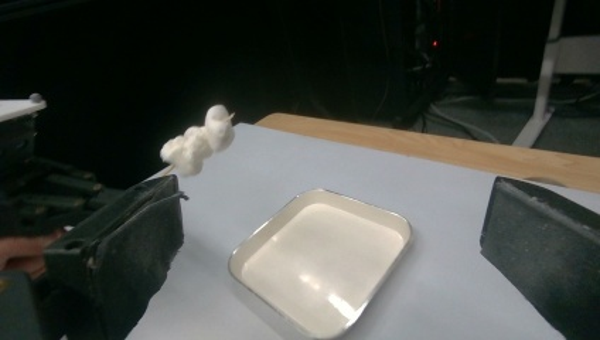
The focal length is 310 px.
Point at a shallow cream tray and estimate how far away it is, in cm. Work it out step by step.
Pixel: (313, 262)
Endpoints: (276, 309), (362, 203)
Size in pixels = √((362 − 276)² + (309 − 203)²) = 136 px
Actual size ≈ 14.4 cm
Depth = focal length × actual size ÷ size in pixels = 310 × 14.4 ÷ 136 = 32.8 cm
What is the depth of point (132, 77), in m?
1.055
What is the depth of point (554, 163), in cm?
37.2
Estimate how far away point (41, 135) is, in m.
0.915
